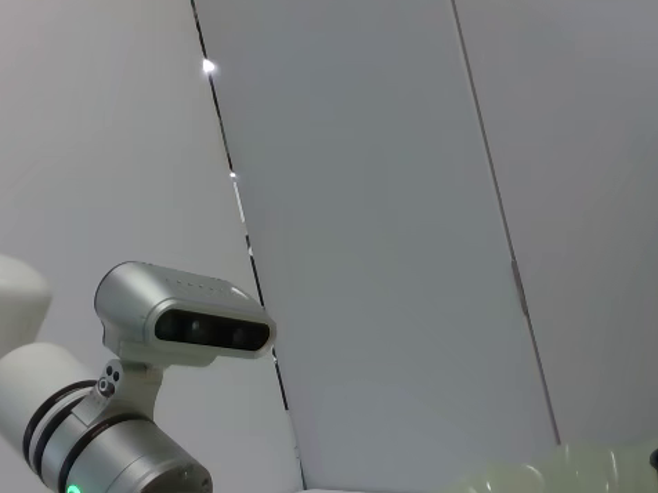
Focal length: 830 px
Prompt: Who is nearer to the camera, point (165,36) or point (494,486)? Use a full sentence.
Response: Comparing how far point (165,36) and point (494,486) are from the camera, the nearer is point (494,486).

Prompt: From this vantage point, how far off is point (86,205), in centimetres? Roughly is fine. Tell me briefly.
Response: Judging by eye, point (86,205) is 92 cm from the camera.

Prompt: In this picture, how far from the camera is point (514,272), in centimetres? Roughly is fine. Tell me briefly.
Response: Judging by eye, point (514,272) is 71 cm from the camera.

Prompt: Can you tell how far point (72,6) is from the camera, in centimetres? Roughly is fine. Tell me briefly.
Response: Judging by eye, point (72,6) is 95 cm from the camera.

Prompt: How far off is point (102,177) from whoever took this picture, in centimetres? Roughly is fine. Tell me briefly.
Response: The camera is separated from point (102,177) by 93 cm.

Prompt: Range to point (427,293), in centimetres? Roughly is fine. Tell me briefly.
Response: The depth of point (427,293) is 79 cm.

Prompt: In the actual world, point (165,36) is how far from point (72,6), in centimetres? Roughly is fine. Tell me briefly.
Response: Point (165,36) and point (72,6) are 11 cm apart.

